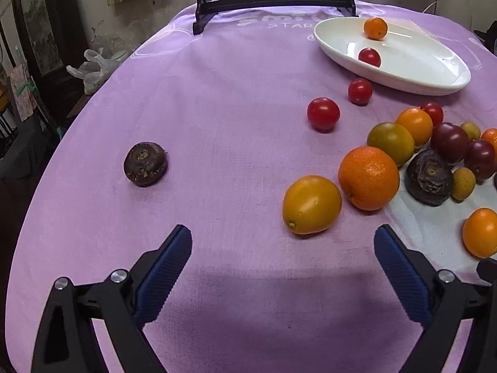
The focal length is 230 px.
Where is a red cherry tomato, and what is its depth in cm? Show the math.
Position in the image: (322, 111)
Opposite edges: (308, 105), (336, 122)
Span in pixels = √((336 - 308)² + (122 - 105)²) = 33 px
Physical span ≈ 3.0 cm
Distance = focal length × physical span / span in pixels = 230 × 3.0 / 33 = 20.9 cm
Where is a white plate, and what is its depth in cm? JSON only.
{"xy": [417, 63], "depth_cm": 30.5}
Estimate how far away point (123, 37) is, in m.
0.97
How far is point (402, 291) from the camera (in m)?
0.08
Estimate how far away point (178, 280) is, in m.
0.14
